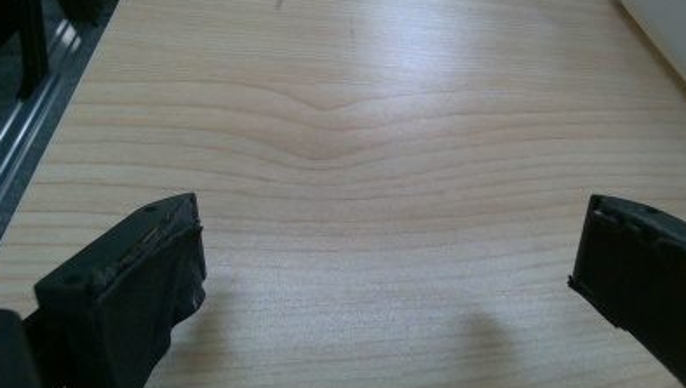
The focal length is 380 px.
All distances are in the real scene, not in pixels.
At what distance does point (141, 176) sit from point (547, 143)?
5.89 inches

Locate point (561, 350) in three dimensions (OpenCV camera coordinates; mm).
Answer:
(61, 43, 102)

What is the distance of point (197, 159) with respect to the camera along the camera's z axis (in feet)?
0.415

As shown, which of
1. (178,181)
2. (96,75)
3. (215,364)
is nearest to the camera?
(215,364)

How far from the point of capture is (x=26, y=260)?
10.1 cm

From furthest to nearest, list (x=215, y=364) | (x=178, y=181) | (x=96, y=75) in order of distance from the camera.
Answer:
(x=96, y=75) > (x=178, y=181) > (x=215, y=364)

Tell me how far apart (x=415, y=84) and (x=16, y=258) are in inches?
5.81

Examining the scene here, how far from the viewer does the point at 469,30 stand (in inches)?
7.51

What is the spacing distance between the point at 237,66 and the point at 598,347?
0.157 m

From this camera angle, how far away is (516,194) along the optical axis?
0.436 ft

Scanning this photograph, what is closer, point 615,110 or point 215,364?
point 215,364

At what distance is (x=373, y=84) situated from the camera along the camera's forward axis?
15.8 centimetres

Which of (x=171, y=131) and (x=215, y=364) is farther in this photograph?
(x=171, y=131)

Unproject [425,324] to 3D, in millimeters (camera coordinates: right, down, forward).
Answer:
(23, 36, 103)

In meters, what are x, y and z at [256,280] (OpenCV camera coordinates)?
(-0.024, 0.024, 0.105)

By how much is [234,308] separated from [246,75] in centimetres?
9.5

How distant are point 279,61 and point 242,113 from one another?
0.034m

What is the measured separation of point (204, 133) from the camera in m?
0.133

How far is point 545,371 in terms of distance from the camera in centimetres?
9.8

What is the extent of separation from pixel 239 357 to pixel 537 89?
0.534ft

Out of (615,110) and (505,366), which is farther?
(615,110)

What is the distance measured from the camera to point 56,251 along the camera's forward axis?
10.3 cm

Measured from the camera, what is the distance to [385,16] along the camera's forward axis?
7.45 inches
